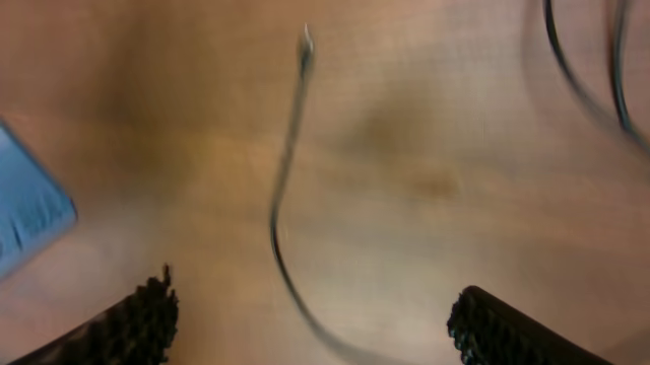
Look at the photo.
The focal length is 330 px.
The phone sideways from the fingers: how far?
16.5 cm left

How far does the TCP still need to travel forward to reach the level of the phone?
9.2 cm

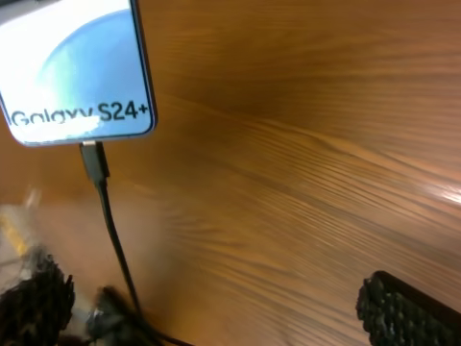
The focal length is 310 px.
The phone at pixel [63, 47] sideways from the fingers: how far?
7.3 cm left

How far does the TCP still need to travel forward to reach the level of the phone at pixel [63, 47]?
7.9 cm

